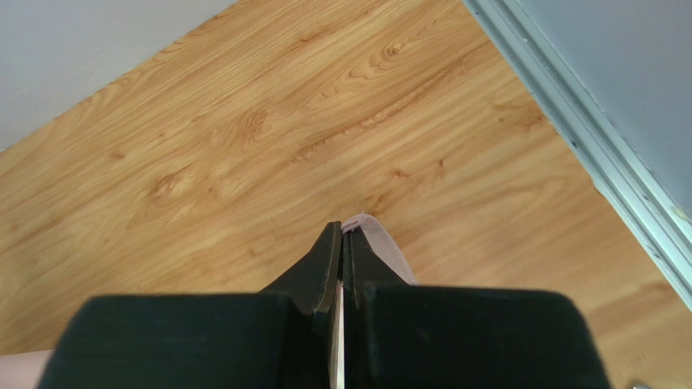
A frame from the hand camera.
(1) Could you figure out which of pixel (518, 55) and pixel (668, 285) is farther away?
Options: pixel (518, 55) | pixel (668, 285)
Solution: pixel (518, 55)
(2) Could you figure out which of pixel (458, 49) and pixel (237, 22) is farther away?
Options: pixel (458, 49) | pixel (237, 22)
Solution: pixel (237, 22)
(3) Where along the depth axis is pixel (338, 128), counting from the camera?
Options: 34.5cm | 9.1cm | 17.8cm
Solution: 34.5cm
(4) Please report the distance between the lens and pixel (79, 218).
Options: 38.4cm | 26.7cm
Solution: 38.4cm
